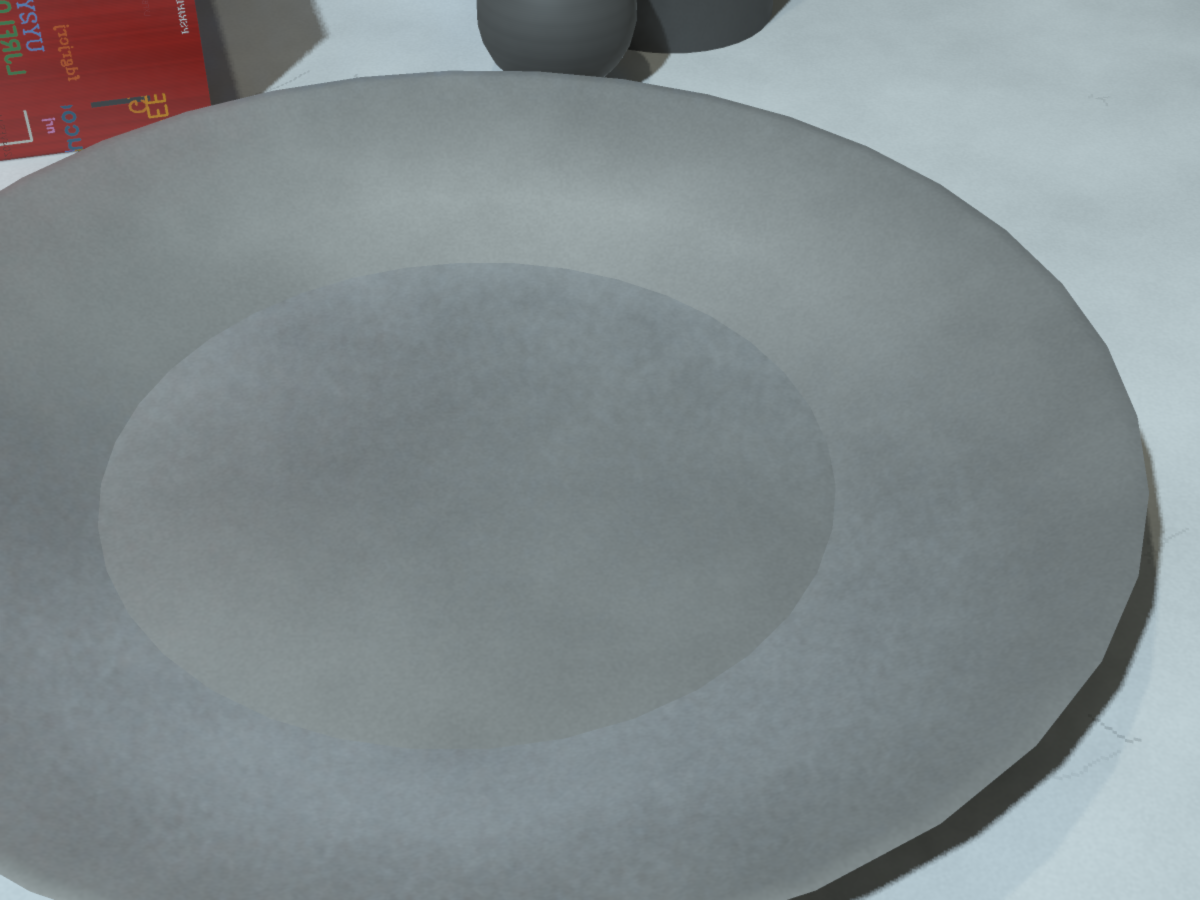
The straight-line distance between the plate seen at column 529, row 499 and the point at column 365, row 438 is 35 mm.
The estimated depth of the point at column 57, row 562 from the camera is 264 mm.
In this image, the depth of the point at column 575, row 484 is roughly 284 mm.
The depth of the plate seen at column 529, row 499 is 281 mm.
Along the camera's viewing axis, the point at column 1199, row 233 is 359 mm out.
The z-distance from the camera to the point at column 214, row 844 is 210 mm.
